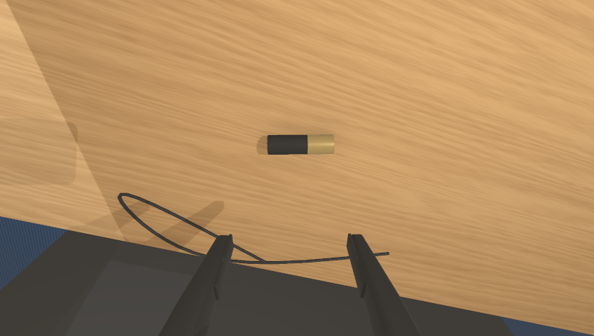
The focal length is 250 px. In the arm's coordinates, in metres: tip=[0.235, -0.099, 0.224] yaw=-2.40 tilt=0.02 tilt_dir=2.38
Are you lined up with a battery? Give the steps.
Battery: at (300, 144)
Going straight down, the gripper lands at: (290, 140)
Error right in the image ≈ 0.011 m
Error up in the image ≈ -0.004 m
Image right, in the arm's axes = (cos(yaw), sin(yaw)) = (cos(-2.40), sin(-2.40)) = (-0.737, -0.675)
Image up, in the arm's axes = (-sin(yaw), cos(yaw)) = (0.675, -0.737)
Move = error right · image right + error up · image up = 0.011 · (-0.737, -0.675) + (-0.004) · (0.675, -0.737) = (-0.011, -0.004) m
Target = tip + move = (0.235, -0.099) + (-0.011, -0.004) = (0.224, -0.103) m
Distance to move = √((-0.011)² + (-0.004)²) = 0.012 m
Lined up (within 0.02 m)? 0.012 < 0.02, so yes
